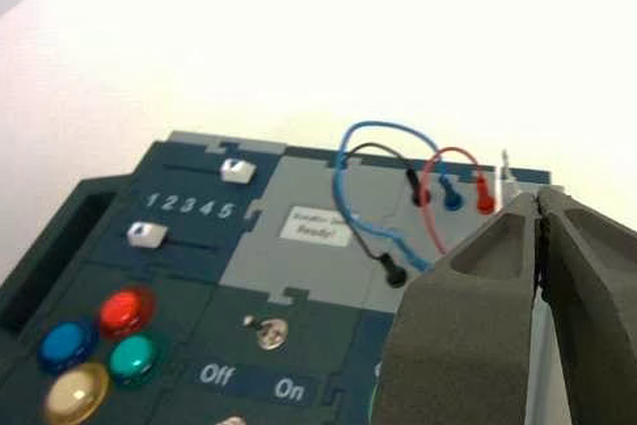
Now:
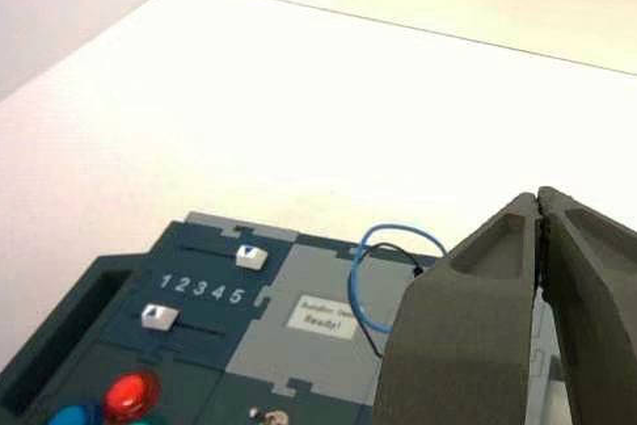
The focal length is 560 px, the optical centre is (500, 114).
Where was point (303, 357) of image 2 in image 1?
[297, 266]
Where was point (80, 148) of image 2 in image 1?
[61, 81]
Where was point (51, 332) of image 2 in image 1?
[40, 255]
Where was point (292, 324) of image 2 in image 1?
[285, 235]
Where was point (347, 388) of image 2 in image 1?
[345, 294]
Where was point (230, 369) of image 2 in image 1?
[223, 281]
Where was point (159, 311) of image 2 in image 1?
[146, 229]
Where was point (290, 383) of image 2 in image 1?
[286, 292]
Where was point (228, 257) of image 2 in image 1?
[215, 173]
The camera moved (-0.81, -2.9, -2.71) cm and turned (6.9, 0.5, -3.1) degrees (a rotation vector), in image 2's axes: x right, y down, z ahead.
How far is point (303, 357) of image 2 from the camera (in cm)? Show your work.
Match in image 1: (297, 266)
Lens distortion: small
Without the rotation = (297, 266) rotated by (-6.9, -0.5, 3.1) degrees = (273, 330)
Disparity in x = 273 - 303 = -30 px
Pixels from centre = 273 - 500 = -227 px
Depth = (focal length * move right - pixels from centre * move ahead) / disparity = (560 * (-0.81) - (-227) * (-2.71)) / (-30) = (-453.6 - 615.17) / (-30) = -1068.77 / (-30) = 35.6 cm
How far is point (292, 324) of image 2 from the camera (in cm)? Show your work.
Match in image 1: (285, 235)
Lens distortion: small
Without the rotation = (285, 235) rotated by (-6.9, -0.5, 3.1) degrees = (264, 296)
Disparity in x = 264 - 292 = -28 px
Pixels from centre = 264 - 500 = -236 px
Depth = (focal length * move right - pixels from centre * move ahead) / disparity = (560 * (-0.81) - (-236) * (-2.71)) / (-28) = (-453.6 - 639.56) / (-28) = -1093.16 / (-28) = 39.0 cm
